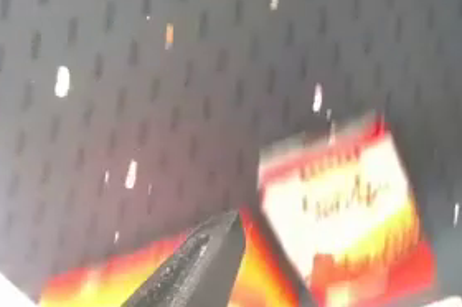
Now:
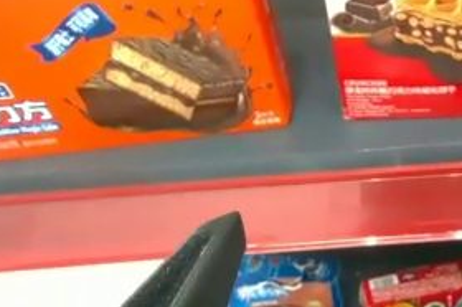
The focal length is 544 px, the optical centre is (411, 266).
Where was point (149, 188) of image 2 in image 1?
out of view
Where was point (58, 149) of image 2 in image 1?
out of view
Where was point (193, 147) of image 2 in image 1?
out of view
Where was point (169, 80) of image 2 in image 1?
out of view
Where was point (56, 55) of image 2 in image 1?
out of view
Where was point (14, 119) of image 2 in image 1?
out of view
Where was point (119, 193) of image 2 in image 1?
out of view
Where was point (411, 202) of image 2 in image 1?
out of view
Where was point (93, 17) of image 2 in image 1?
out of view
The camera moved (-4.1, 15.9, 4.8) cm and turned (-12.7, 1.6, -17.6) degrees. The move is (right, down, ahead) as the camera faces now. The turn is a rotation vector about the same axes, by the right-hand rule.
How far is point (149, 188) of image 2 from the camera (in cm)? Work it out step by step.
In image 1: out of view, so can't triangulate
Estimated depth ≈ 26.7 cm
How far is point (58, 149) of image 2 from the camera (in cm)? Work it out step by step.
In image 1: out of view, so can't triangulate
Estimated depth ≈ 27.4 cm
